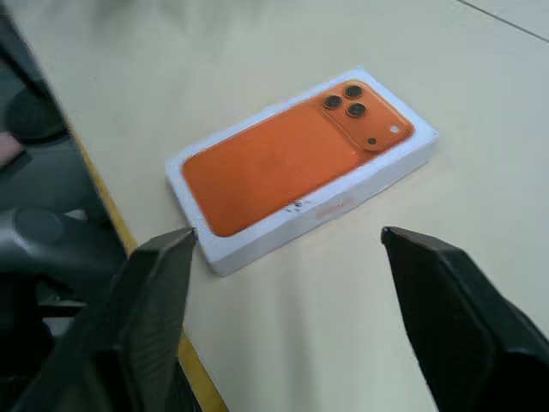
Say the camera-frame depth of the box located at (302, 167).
about 0.214 meters
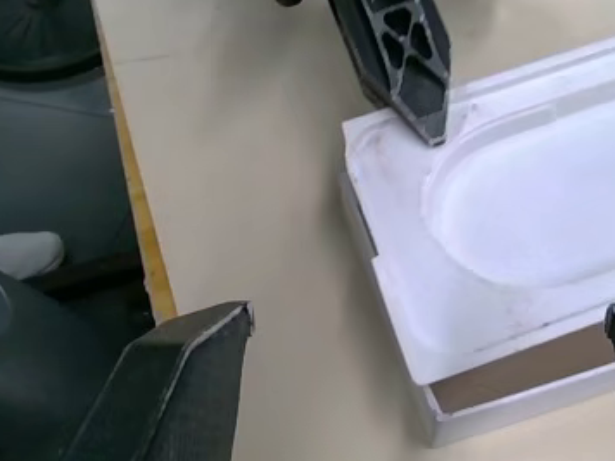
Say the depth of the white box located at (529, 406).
about 0.179 meters
